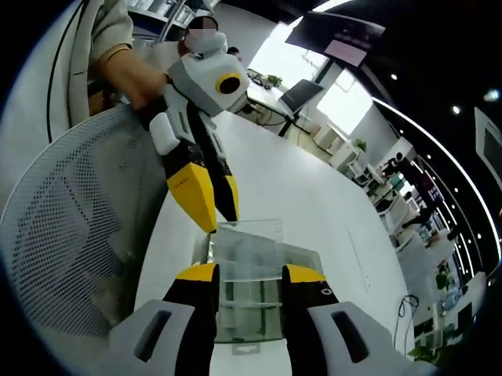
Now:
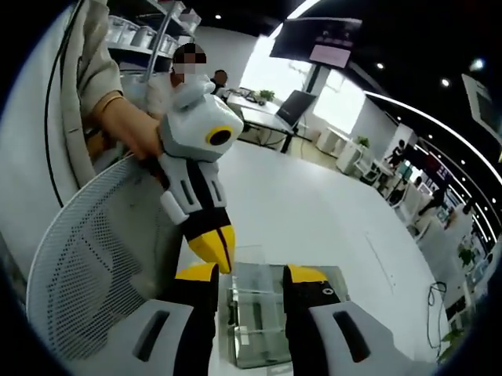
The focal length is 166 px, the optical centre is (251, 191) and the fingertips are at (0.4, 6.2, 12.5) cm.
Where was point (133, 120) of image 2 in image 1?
[138, 69]
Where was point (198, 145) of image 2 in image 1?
[205, 88]
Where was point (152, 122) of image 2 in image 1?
[158, 72]
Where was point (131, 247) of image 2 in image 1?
[113, 202]
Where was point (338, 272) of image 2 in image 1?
[316, 257]
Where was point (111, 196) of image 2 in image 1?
[101, 140]
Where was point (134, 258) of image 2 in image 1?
[114, 215]
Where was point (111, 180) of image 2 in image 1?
[105, 124]
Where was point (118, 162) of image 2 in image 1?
[117, 107]
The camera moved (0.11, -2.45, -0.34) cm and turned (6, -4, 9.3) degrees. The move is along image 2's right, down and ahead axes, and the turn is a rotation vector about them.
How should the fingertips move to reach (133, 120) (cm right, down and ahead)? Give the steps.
Same point in image 1: (138, 69)
Lens distortion: too large to triangulate
Depth ≈ 15.3 cm
Right of the camera ≈ -14.6 cm
Down from the camera ≈ -8.9 cm
From the fingertips = (right, down, depth) - fingertips = (-14.6, -8.9, 15.3) - (0.4, 6.2, 12.5) = (-15.0, -15.1, 2.8) cm
Between the fingers? no
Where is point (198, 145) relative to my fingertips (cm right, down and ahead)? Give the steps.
Same point in image 1: (205, 88)
Lens distortion: too large to triangulate
Depth ≈ 15.0 cm
Right of the camera ≈ -5.2 cm
Down from the camera ≈ -4.5 cm
From the fingertips = (right, down, depth) - fingertips = (-5.2, -4.5, 15.0) - (0.4, 6.2, 12.5) = (-5.6, -10.7, 2.5) cm
Between the fingers? no
